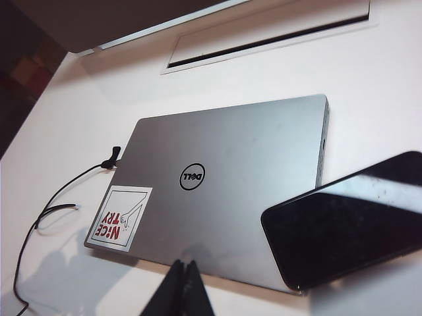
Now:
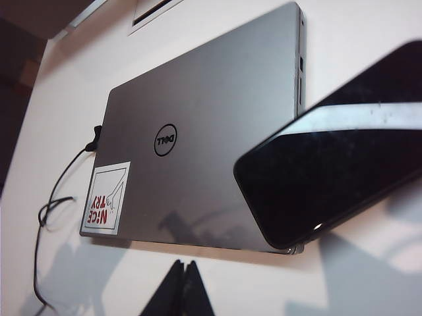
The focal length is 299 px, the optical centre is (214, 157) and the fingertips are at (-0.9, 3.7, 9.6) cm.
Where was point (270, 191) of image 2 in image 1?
[292, 241]
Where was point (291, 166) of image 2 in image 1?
[312, 224]
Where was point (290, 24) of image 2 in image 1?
[319, 112]
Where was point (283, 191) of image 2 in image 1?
[302, 244]
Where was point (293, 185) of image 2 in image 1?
[311, 241]
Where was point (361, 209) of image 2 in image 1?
[363, 269]
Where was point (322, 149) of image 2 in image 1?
[338, 216]
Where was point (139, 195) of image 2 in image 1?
[158, 220]
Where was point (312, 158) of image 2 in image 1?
[330, 222]
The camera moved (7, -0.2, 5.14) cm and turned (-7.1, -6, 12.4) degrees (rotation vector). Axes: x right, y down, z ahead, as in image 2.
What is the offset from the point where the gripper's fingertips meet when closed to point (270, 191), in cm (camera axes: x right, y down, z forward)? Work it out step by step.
Match in image 1: (292, 241)
Lens distortion: small
Without the rotation = (292, 241) rotated by (7.1, 6, -12.4) degrees = (337, 183)
Parallax in x = 337 - 270 = 67 px
Pixels from centre = 337 - 214 = 123 px
Depth = (focal length × move right - pixels from centre × move ahead) / parallax = (299 × 7 - 123 × 5.14) / 67 = (2093 - 632.22) / 67 = 1460.78 / 67 = 21.8 cm
Right of the camera = (x - centre x) × depth / focal length = (270 - 214) × 21.8 / 299 = 4.1 cm
Down from the camera = (y - centre y) × depth / focal length = (191 - 157) × 21.8 / 299 = 2.5 cm
Offset = (right, down, depth) - fingertips = (4.1, 2.5, 21.8) - (-0.9, 3.7, 9.6) = (5.0, -1.2, 12.2) cm
Between the fingers? no
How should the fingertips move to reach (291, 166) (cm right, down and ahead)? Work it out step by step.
Match in image 1: (312, 224)
Lens distortion: small
Without the rotation = (312, 224) rotated by (7.1, 6, -12.4) degrees = (355, 162)
Parallax in x = 355 - 291 = 64 px
Pixels from centre = 355 - 214 = 141 px
Depth = (focal length × move right - pixels from centre × move ahead) / parallax = (299 × 7 - 141 × 5.14) / 64 = (2093 - 724.74) / 64 = 1368.26 / 64 = 21.4 cm
Right of the camera = (x - centre x) × depth / focal length = (291 - 214) × 21.4 / 299 = 5.5 cm
Down from the camera = (y - centre y) × depth / focal length = (166 - 157) × 21.4 / 299 = 0.6 cm
Offset = (right, down, depth) - fingertips = (5.5, 0.6, 21.4) - (-0.9, 3.7, 9.6) = (6.4, -3.1, 11.8) cm
Between the fingers? no
